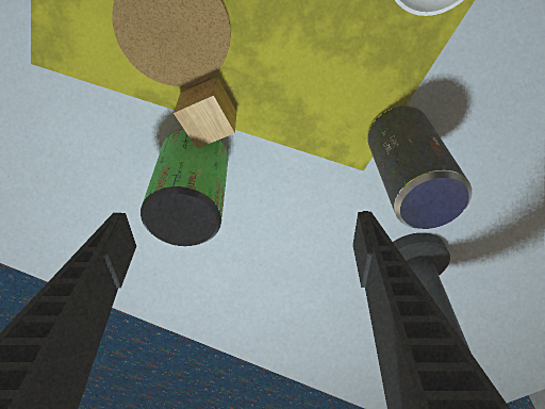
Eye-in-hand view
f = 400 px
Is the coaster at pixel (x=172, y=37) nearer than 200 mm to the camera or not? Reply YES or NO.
NO
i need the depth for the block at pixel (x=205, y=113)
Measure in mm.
370 mm or so.
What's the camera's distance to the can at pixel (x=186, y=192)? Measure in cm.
The can at pixel (x=186, y=192) sits about 34.6 cm away.
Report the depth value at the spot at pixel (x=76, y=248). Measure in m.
Roughly 0.544 m.
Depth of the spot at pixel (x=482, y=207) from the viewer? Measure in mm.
Its depth is about 512 mm.
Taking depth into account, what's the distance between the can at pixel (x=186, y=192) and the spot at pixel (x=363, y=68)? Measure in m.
Straight line: 0.208 m.
